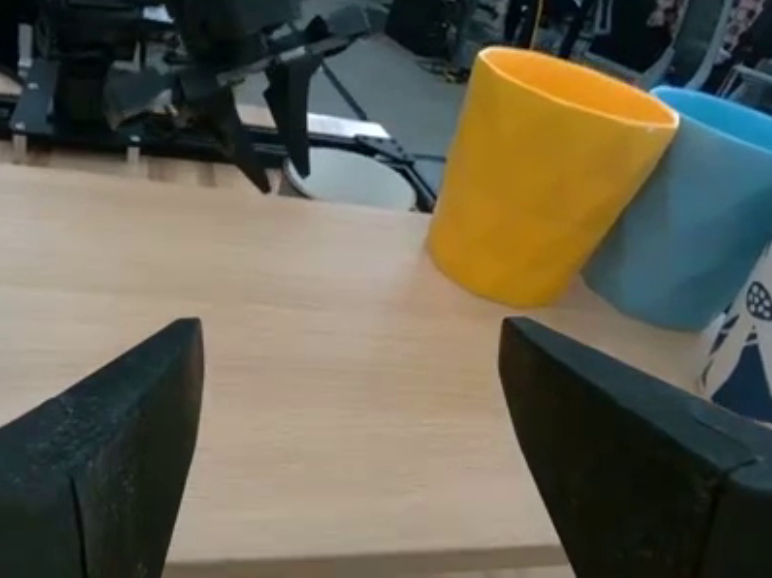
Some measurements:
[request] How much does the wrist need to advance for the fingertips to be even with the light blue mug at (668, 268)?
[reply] 17.1 centimetres
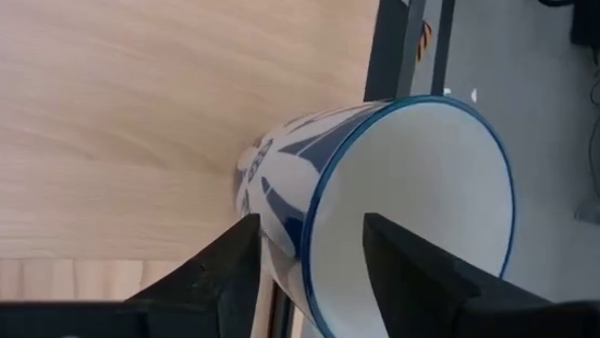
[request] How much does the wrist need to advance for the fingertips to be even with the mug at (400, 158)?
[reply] 2.7 centimetres
